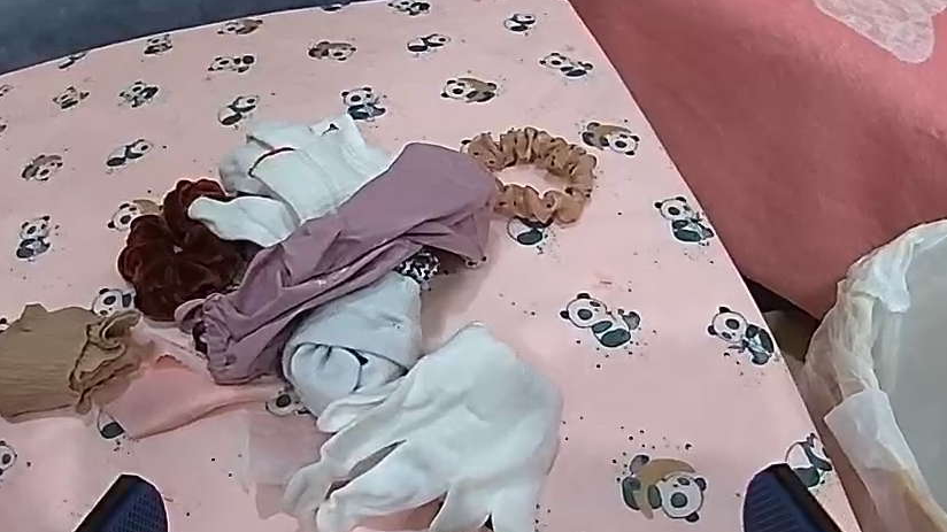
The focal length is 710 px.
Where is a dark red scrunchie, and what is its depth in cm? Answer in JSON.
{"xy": [175, 259], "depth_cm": 32.2}
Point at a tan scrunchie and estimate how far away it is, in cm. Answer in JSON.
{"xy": [570, 164], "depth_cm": 38.7}
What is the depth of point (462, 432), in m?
0.247
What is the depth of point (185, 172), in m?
0.413
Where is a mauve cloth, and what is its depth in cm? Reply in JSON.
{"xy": [437, 197], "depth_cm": 29.6}
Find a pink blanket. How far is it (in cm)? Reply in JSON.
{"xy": [852, 56], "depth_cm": 43.2}
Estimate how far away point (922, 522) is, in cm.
23.6
